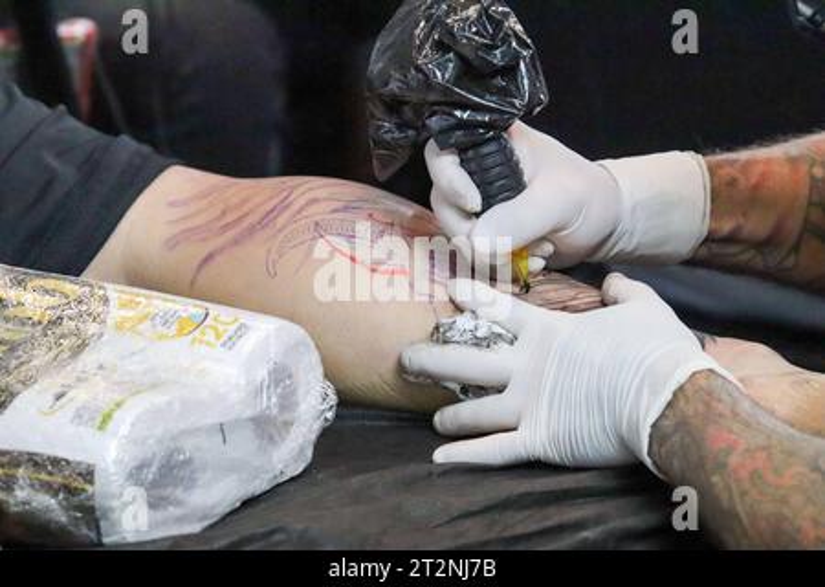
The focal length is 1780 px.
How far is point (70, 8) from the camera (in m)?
1.483
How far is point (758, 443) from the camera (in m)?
0.940
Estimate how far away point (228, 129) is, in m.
1.486
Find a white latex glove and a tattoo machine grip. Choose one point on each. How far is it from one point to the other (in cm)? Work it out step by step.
White latex glove: pixel (563, 376), depth ≈ 103.8 cm
Tattoo machine grip: pixel (494, 171), depth ≈ 109.8 cm
Difference in the image plane ≈ 12.9 cm
Depth difference = 109.8 − 103.8 = 6.0 cm
Distance = √(difference in the image plane² + depth difference²) = √(12.9² + 6.0²) = 14.2 cm
